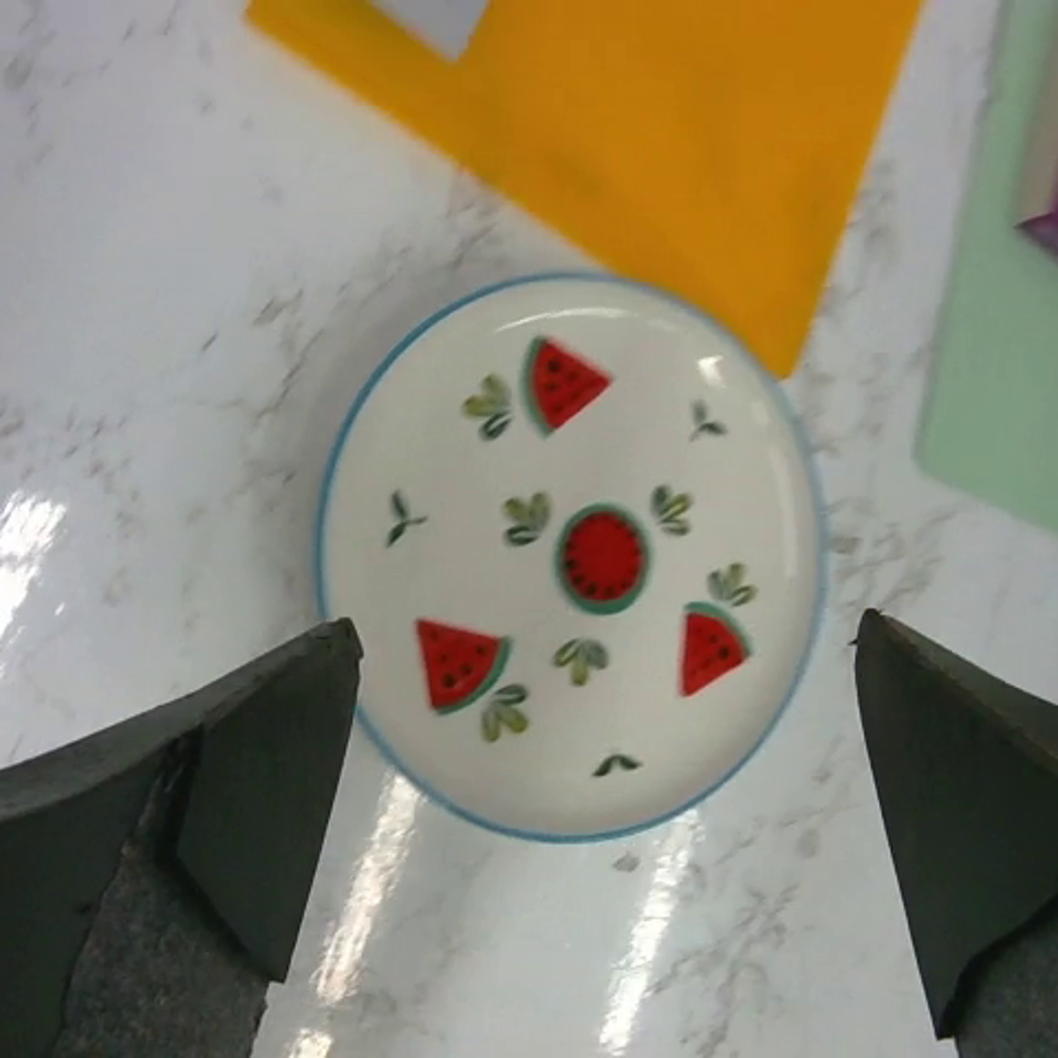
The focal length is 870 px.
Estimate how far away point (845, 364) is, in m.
0.398
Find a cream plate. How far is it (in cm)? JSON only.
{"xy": [567, 549], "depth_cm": 32.3}
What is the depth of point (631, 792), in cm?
32.9
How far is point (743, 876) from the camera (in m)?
0.368
